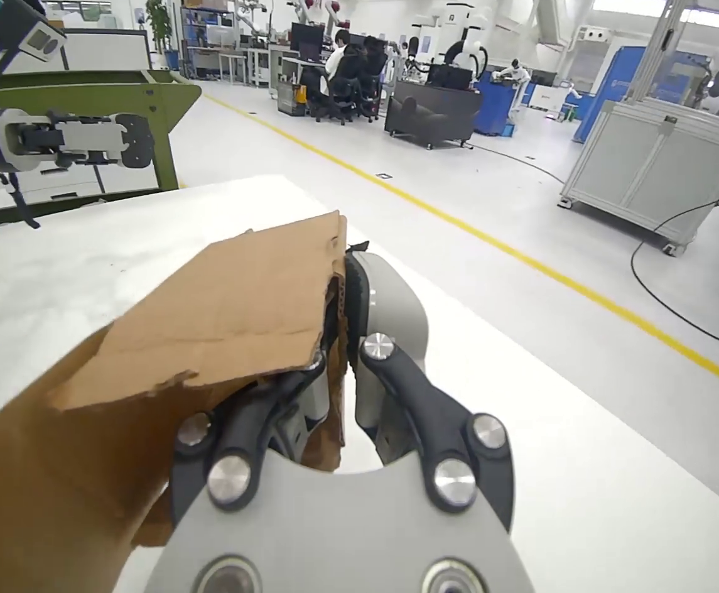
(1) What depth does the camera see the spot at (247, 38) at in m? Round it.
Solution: Looks like 5.3 metres.
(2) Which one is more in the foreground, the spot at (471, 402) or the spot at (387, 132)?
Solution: The spot at (471, 402) sits closer.
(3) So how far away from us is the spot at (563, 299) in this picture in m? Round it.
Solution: I'd estimate 1.5 metres.
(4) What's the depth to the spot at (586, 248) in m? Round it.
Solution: Approximately 2.1 metres.
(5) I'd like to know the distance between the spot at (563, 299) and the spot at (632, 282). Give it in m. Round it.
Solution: roughly 0.7 metres
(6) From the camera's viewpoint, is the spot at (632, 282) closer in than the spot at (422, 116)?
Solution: yes
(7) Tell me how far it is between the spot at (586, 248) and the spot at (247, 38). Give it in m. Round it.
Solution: 6.7 metres
